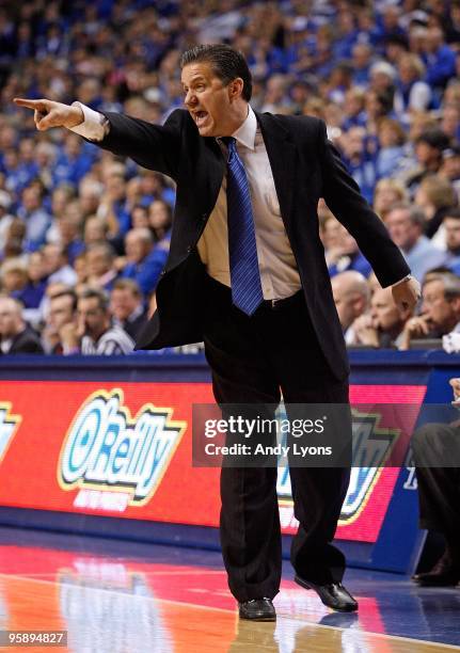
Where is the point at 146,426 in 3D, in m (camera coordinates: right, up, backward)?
(-0.50, -0.59, -14.86)

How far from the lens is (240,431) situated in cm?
922

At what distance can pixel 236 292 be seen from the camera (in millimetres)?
9125

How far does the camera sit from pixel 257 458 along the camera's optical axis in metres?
9.26

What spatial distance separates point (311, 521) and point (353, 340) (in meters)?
5.72

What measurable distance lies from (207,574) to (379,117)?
37.3 feet

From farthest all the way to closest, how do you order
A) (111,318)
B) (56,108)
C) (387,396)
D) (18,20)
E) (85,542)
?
(18,20) → (111,318) → (85,542) → (387,396) → (56,108)

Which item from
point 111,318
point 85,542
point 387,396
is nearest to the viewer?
point 387,396

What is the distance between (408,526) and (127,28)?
2809 cm

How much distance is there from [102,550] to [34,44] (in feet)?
94.9

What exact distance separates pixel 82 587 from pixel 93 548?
3271mm

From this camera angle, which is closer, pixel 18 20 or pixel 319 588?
pixel 319 588

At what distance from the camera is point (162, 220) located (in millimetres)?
21891

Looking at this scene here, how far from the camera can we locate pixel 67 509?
15641 millimetres

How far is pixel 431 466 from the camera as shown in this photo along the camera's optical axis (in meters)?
11.1

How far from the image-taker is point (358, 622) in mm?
9141

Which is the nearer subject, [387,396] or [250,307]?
[250,307]

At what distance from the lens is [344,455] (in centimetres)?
946

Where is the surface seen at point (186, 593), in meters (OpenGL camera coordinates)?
(-0.19, -1.14, -10.65)

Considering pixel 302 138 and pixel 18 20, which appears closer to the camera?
pixel 302 138

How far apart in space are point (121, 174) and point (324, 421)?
56.3 ft

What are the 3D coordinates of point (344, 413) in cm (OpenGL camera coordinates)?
(43, -33, -948)

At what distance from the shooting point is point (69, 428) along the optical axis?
15.8m
